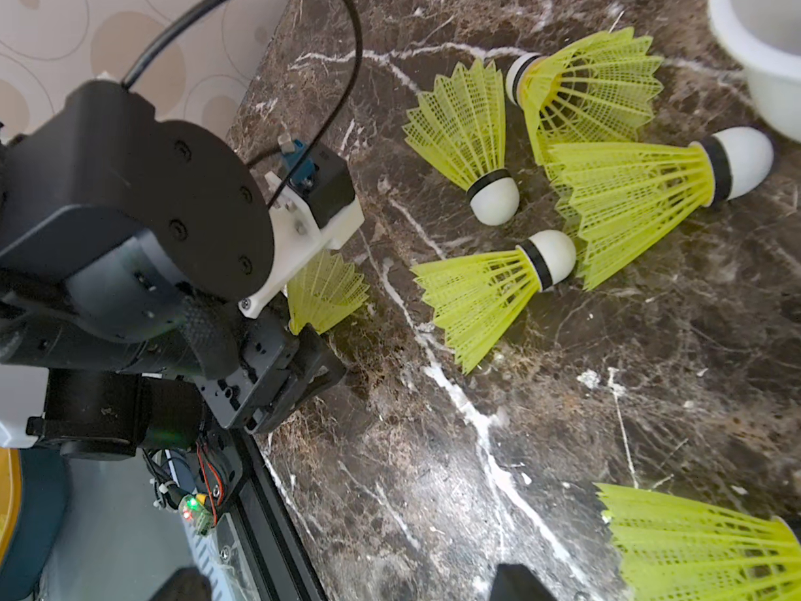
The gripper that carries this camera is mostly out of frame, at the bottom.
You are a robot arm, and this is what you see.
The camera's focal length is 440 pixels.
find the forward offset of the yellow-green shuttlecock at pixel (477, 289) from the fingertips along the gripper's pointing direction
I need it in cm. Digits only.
14.8
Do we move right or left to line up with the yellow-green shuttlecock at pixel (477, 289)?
right
